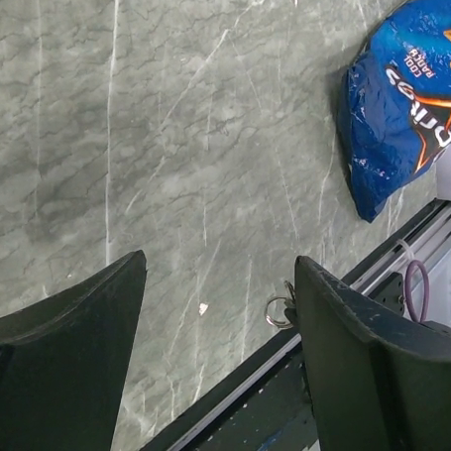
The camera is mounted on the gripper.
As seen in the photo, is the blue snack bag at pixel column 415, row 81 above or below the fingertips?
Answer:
Above.
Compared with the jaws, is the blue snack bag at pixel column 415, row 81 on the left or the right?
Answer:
Right.
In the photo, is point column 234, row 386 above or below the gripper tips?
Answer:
Below.
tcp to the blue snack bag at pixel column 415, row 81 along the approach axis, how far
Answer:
11.5in.
